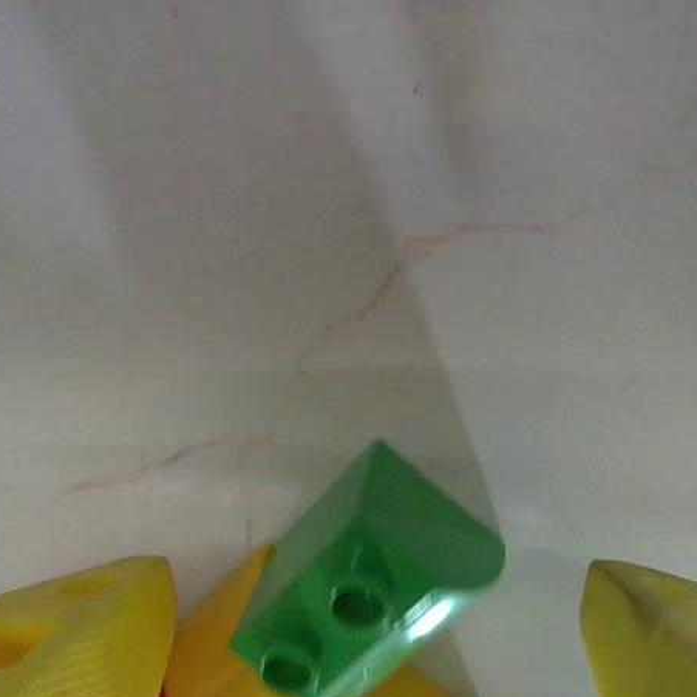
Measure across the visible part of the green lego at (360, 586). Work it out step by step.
Real size ≈ 4.2 cm
Edge pixels: (268, 685), (445, 498)
Apparent size = √((445 - 268)² + (685 - 498)²) = 257 px
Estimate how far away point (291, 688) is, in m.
0.087
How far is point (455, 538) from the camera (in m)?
0.102
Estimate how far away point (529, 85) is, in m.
0.089
